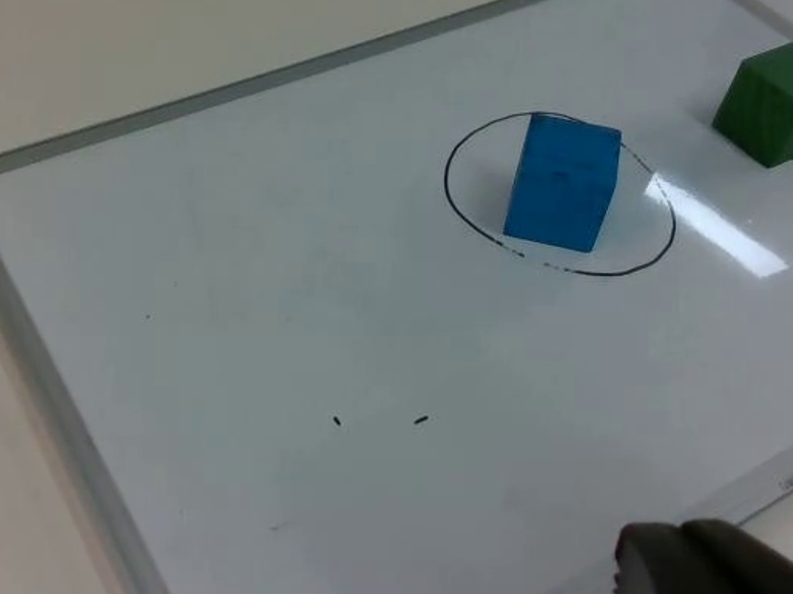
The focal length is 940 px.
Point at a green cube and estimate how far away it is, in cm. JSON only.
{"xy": [756, 114], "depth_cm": 57.3}
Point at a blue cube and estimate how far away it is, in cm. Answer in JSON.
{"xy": [568, 165], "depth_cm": 49.9}
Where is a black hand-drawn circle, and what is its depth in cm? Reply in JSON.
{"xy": [565, 269], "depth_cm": 52.2}
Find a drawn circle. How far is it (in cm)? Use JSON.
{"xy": [516, 246], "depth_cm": 53.3}
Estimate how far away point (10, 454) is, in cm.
43.7
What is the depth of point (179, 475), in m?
0.431
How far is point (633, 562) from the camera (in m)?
0.112
